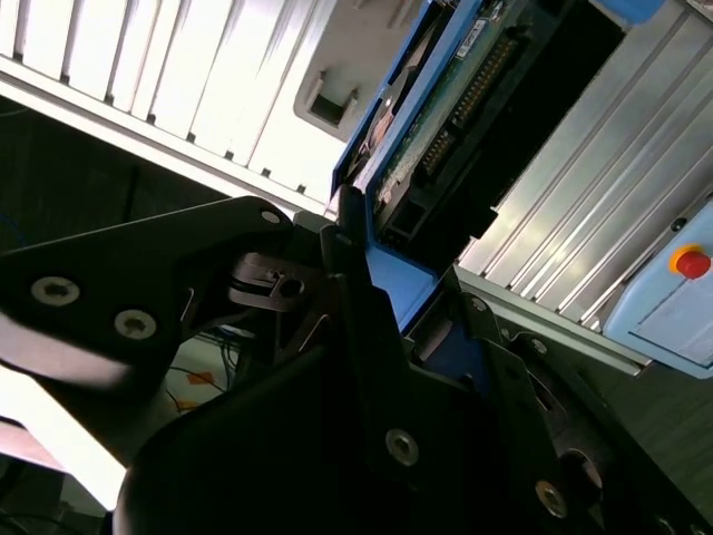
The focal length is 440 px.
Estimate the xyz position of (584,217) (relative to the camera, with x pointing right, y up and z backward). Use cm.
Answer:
(25.7, 5.3, -49.3)

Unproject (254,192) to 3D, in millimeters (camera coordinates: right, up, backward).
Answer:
(-107, 77, -466)

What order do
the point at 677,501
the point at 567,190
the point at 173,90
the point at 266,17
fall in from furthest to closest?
the point at 567,190 → the point at 173,90 → the point at 266,17 → the point at 677,501

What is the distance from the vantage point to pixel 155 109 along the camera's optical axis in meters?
0.422

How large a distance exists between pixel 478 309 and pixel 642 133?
0.438 meters

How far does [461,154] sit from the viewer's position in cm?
12.4

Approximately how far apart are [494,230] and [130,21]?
1.345 feet

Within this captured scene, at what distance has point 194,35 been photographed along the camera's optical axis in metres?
0.389

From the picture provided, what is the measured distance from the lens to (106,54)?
0.394 metres

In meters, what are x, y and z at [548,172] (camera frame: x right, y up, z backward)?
(0.204, 0.098, -0.464)

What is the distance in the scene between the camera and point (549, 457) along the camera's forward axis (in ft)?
0.260

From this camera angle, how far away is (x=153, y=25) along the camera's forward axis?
38.4 centimetres

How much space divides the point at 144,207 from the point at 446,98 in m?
1.400

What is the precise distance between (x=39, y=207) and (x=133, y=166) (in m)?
0.349

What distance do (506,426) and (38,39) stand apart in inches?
19.31

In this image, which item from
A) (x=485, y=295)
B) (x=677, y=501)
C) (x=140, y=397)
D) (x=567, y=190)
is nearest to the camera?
(x=140, y=397)

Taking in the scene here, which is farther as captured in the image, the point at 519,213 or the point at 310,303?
the point at 519,213

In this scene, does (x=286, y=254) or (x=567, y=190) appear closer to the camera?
(x=286, y=254)

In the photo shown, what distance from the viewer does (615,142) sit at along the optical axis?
1.477 feet

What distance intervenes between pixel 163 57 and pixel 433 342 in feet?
1.297

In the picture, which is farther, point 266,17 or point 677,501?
point 266,17

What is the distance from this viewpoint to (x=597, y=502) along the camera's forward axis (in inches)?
3.78

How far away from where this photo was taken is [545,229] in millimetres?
499
